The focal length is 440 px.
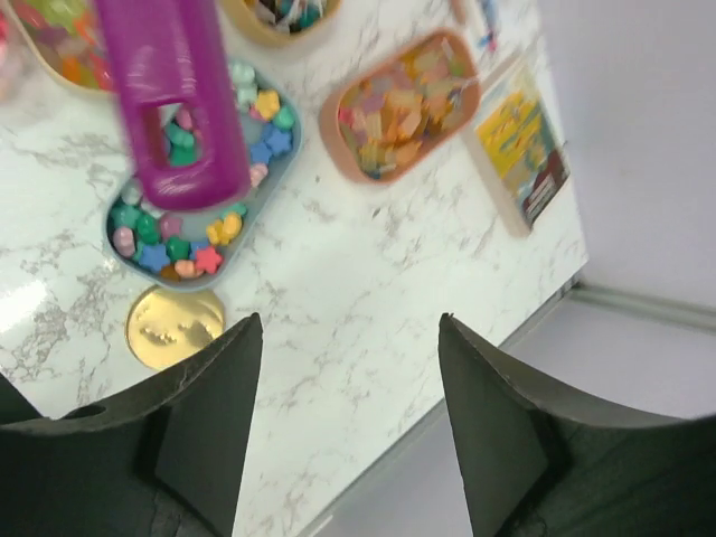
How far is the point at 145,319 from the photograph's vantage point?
370 mm

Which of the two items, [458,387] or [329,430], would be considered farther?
[329,430]

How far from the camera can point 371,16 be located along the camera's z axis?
17.57 inches

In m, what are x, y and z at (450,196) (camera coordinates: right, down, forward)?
(0.117, -0.091, 0.543)

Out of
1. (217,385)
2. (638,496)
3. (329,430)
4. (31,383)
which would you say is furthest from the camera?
(329,430)

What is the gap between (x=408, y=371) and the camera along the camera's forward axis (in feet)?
1.821

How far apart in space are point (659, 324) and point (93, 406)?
0.749 meters

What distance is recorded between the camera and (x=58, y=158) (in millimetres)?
329

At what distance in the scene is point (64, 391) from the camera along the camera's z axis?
35.7 cm

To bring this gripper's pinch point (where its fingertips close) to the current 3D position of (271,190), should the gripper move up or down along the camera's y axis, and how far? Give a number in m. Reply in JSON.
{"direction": "up", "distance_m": 0.090}

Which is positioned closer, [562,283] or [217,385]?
[217,385]

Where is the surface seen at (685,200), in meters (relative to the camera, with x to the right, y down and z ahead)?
(0.423, -0.089, 0.557)

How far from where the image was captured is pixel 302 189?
0.438 metres

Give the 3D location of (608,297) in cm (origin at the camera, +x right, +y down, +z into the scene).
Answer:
(41.5, 4.5, 71.5)

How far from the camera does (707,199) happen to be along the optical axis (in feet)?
1.757

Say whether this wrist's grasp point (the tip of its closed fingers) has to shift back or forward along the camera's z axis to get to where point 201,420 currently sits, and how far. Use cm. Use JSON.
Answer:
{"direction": "back", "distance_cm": 5.9}

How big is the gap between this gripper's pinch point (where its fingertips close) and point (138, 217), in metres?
0.271

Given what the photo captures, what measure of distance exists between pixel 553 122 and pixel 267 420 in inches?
21.69

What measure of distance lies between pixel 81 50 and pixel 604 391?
67.8cm

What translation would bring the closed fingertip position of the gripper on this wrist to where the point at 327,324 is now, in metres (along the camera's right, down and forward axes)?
(-0.030, 0.040, 0.331)

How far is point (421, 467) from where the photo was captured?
1.937 feet

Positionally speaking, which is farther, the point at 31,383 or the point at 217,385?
the point at 31,383

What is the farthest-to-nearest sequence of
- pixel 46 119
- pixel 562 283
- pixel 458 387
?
pixel 562 283, pixel 46 119, pixel 458 387

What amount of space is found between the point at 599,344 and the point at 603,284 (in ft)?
0.420

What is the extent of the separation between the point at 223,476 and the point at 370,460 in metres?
0.485

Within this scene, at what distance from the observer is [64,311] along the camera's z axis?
348 millimetres

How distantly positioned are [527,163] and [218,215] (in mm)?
402
